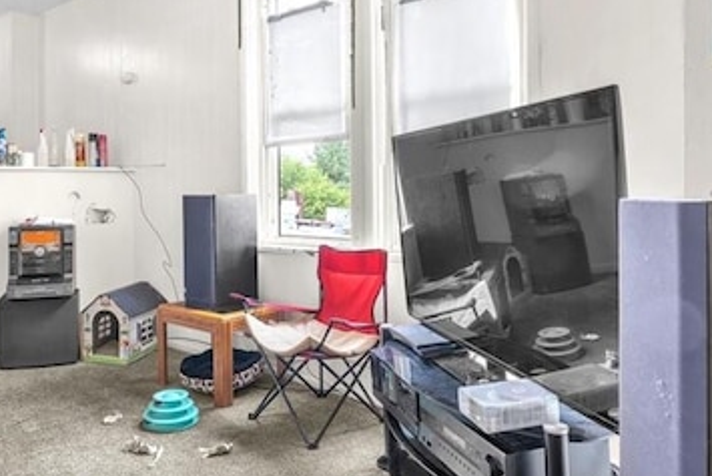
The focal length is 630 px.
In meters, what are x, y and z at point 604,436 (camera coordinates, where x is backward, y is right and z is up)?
(-1.66, 0.61, -0.49)

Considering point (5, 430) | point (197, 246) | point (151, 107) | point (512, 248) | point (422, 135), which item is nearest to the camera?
point (512, 248)

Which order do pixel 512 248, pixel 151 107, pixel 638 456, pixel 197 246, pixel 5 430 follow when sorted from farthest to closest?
pixel 151 107
pixel 197 246
pixel 5 430
pixel 512 248
pixel 638 456

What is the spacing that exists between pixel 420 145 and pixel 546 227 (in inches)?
29.8

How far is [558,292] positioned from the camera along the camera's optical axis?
1546 mm

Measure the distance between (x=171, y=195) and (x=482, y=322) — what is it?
3.02 meters

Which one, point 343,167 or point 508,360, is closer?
point 508,360

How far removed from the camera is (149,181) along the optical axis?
14.8 ft

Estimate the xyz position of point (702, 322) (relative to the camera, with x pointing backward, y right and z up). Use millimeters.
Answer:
(-719, 368, -87)

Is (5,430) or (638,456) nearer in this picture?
(638,456)

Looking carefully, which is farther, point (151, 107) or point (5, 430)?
point (151, 107)

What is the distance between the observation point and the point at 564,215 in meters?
1.51

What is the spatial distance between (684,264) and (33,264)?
3.84m

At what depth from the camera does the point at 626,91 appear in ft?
7.57

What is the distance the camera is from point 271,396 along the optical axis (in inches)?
116

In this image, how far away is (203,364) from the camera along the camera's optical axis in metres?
3.42

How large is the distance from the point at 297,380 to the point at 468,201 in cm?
193

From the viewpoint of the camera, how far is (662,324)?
77cm

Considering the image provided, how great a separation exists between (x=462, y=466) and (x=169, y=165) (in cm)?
326

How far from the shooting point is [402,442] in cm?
221

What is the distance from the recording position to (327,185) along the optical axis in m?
3.52

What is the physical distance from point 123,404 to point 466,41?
2.42 meters

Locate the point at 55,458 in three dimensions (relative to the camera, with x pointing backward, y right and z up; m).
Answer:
(-2.48, -1.22, -0.88)
